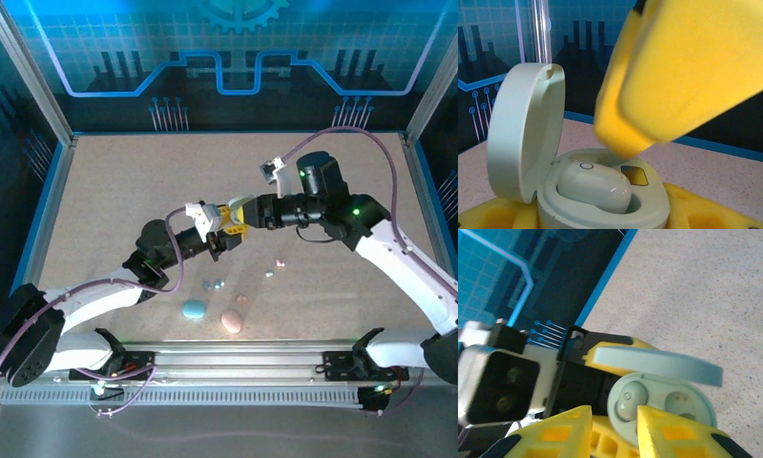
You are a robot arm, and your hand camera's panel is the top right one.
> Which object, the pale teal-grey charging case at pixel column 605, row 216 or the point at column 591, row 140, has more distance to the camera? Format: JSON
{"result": "point at column 591, row 140"}
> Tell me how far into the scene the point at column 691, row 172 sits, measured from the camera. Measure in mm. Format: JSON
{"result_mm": 546}
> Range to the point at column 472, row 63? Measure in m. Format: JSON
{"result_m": 0.600}
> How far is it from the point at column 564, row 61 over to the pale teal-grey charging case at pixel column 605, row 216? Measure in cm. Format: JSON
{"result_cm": 78.5}
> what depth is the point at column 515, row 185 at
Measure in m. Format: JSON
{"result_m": 0.057}
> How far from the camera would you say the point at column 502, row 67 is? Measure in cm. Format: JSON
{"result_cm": 68.9}
